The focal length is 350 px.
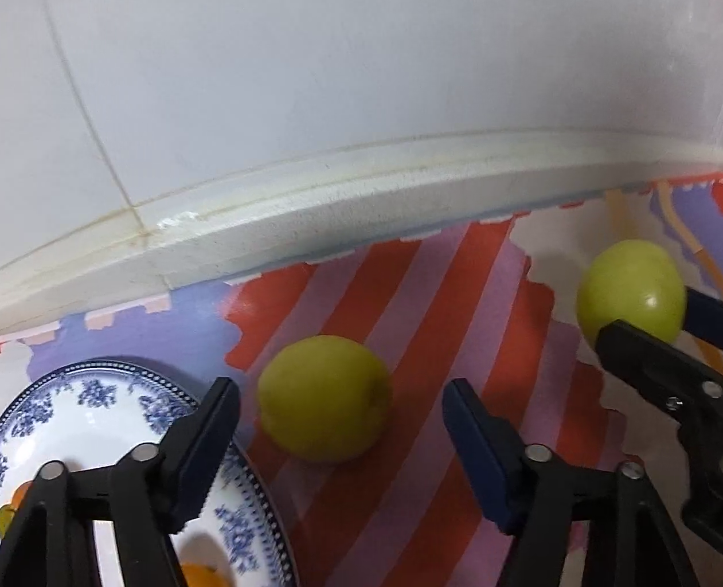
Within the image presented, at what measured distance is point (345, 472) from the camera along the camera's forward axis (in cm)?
13.3

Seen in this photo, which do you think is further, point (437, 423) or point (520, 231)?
point (520, 231)

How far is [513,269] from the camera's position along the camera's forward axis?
191 mm

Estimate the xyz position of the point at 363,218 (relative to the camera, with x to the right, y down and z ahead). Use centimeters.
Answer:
(0.1, -4.0, 18.6)

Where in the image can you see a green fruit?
(325, 399)

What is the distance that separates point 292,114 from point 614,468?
22.7cm

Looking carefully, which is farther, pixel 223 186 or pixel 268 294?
pixel 268 294

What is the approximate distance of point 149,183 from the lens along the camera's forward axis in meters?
0.146

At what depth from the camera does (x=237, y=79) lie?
123mm

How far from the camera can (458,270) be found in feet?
0.624

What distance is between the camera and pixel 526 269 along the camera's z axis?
19.1 cm

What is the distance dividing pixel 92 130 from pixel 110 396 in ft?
0.432

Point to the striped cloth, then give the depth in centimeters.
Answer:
(459, 316), 17.6 centimeters

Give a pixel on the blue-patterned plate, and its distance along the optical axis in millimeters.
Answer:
(86,396), 140 millimeters

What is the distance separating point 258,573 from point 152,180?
18.1 centimetres

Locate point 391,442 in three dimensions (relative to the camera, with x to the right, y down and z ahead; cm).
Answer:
(1.3, 6.3, 14.0)

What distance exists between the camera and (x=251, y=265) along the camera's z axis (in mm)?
186

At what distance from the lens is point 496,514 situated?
0.067 m

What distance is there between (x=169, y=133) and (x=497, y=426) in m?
0.170
